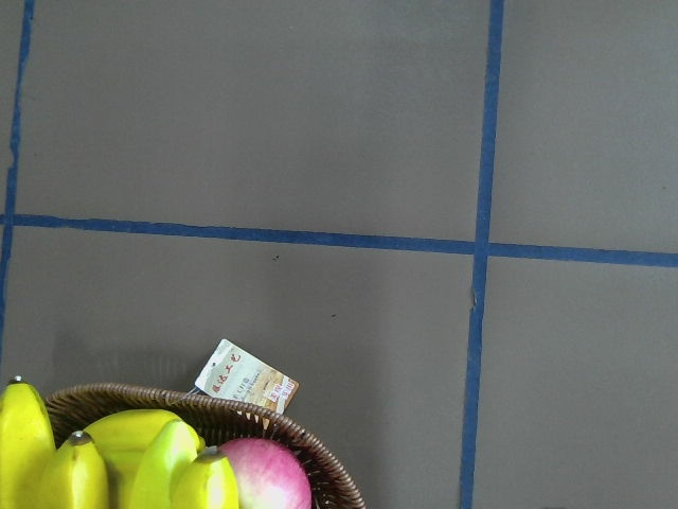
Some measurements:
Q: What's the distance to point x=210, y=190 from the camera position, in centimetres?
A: About 40.5 cm from the camera.
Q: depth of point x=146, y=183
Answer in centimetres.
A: Roughly 41.2 cm from the viewpoint.
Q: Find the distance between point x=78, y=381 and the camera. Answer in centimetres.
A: I'd say 41.5 cm.
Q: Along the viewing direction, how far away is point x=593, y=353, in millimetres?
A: Depth: 362 mm.
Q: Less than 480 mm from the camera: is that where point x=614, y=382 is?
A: yes
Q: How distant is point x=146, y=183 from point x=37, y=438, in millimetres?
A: The distance is about 206 mm.
